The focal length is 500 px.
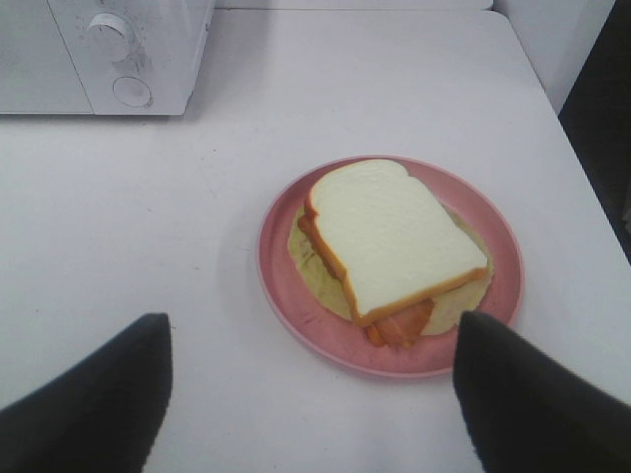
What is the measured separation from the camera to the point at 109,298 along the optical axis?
399mm

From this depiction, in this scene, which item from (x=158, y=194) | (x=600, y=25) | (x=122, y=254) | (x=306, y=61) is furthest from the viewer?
(x=306, y=61)

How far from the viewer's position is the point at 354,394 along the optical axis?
0.354 m

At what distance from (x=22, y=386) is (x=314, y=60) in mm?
455

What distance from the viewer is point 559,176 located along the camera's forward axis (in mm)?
490

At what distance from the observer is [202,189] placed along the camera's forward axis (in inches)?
18.57

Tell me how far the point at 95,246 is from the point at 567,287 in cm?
39.5

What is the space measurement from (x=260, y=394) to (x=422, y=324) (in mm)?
124

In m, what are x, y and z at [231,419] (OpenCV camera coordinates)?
(-0.057, 0.123, 0.343)

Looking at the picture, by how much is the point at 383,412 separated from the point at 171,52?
35.7 centimetres

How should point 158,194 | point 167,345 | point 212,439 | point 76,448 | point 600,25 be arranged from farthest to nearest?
point 600,25 > point 158,194 > point 212,439 > point 167,345 > point 76,448

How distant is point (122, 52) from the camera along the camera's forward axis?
43.3 centimetres

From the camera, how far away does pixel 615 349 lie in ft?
1.242

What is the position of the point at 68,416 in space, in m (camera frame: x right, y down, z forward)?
(-0.036, 0.026, 0.075)

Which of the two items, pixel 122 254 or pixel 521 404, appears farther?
pixel 122 254

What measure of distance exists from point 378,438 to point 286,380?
7.4 centimetres

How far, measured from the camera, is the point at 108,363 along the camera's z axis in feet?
0.300

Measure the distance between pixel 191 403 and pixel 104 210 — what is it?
204mm

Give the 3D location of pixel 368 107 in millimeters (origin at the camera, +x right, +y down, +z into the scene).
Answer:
(59, -144, 551)

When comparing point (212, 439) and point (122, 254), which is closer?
point (212, 439)

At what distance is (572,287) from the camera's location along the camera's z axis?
41.2cm

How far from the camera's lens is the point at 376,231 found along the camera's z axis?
37.5 centimetres

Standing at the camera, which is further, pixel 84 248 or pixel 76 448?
pixel 84 248
